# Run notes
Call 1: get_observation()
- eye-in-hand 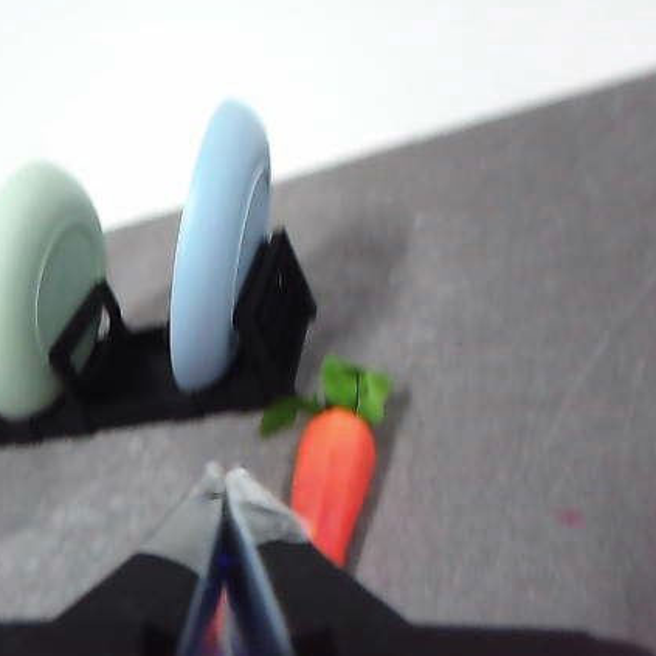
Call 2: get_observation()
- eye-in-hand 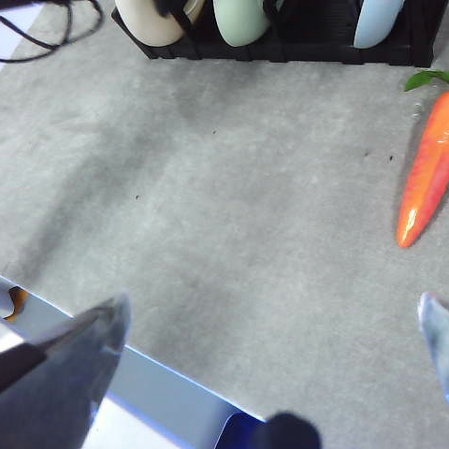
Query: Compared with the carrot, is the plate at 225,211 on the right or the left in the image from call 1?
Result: Left
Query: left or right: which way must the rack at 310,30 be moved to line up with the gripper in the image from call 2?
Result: Left
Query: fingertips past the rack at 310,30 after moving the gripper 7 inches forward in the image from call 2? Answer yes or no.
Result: No
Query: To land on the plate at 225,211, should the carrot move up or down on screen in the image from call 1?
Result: Up
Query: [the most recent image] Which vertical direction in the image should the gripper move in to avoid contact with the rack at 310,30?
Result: Down
